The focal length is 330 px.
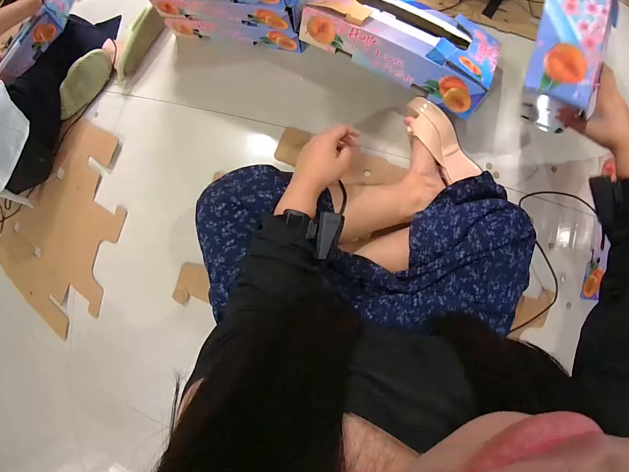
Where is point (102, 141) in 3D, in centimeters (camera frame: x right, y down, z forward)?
(-58.9, -22.8, 74.5)

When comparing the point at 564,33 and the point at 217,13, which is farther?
the point at 217,13

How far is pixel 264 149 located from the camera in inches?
28.50

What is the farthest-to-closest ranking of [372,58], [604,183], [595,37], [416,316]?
[372,58] → [416,316] → [604,183] → [595,37]

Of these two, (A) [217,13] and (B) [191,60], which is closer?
(A) [217,13]

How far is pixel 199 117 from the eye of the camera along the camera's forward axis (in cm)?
74.5

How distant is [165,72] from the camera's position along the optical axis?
0.756 meters

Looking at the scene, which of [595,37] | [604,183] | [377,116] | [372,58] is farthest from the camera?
[377,116]

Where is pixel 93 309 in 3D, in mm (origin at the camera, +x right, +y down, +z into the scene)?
(-588, 204, 718)

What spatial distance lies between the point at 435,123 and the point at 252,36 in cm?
50.0

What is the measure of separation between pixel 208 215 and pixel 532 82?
48.4cm

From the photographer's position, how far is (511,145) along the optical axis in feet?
2.190

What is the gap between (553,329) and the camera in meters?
0.642

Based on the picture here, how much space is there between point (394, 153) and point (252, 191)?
0.345m

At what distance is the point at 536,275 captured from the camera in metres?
0.637

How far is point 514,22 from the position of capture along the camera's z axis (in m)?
0.660

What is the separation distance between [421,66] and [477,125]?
24.3 centimetres

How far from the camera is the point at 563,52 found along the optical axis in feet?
0.893

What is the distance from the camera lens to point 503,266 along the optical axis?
19.61 inches

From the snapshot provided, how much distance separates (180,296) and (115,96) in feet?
1.929

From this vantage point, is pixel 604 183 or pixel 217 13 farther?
pixel 217 13

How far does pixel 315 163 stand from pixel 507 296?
15.21 inches

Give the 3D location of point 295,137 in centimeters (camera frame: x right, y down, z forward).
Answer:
(-4.6, -21.5, 71.6)
